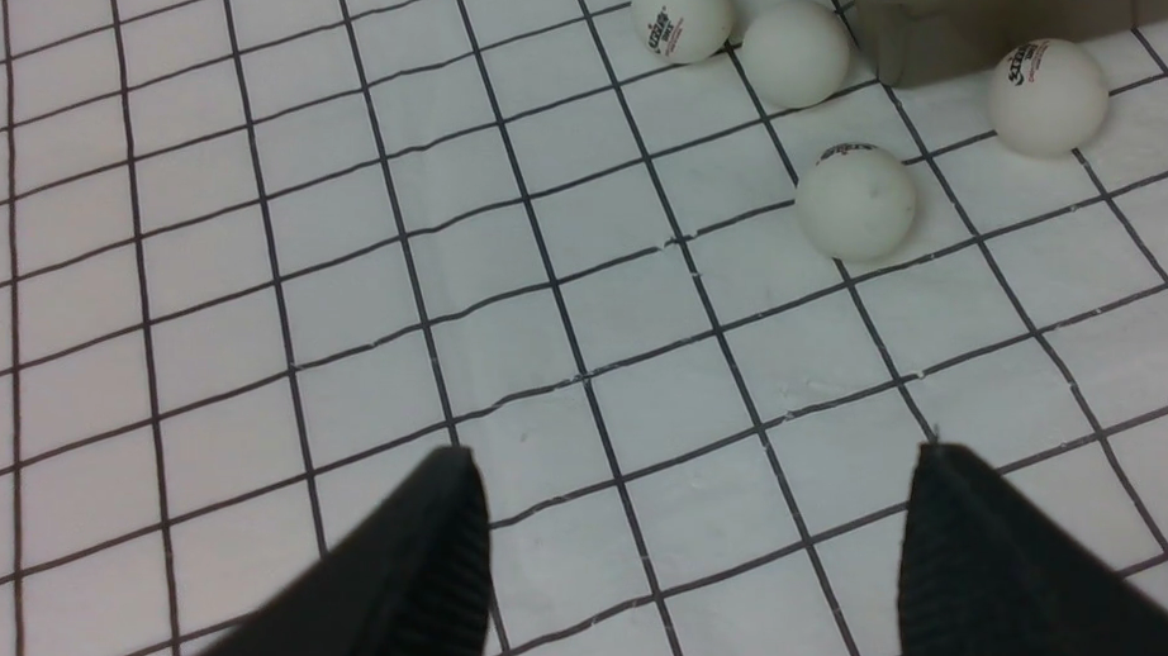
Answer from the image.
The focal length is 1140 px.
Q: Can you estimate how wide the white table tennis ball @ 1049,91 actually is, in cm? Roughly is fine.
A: Roughly 4 cm
